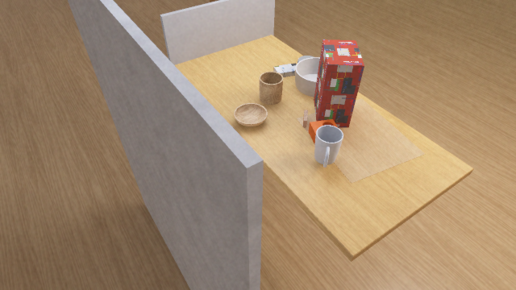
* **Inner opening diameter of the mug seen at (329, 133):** 7.3 cm
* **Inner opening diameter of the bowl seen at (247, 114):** 10.6 cm
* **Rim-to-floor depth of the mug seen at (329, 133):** 9.4 cm
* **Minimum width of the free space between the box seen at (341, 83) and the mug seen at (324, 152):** 10.4 cm
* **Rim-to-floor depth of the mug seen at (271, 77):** 8.7 cm
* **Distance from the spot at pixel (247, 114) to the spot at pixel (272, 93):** 11.8 cm
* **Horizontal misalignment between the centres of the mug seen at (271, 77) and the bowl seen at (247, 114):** 15.0 cm
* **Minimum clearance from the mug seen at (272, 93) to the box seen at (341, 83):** 12.0 cm
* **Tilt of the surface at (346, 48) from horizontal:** 0 deg
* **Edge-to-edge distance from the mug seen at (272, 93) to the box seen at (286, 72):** 6.8 cm
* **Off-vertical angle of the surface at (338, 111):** 0 deg
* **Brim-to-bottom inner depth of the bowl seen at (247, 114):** 2.9 cm
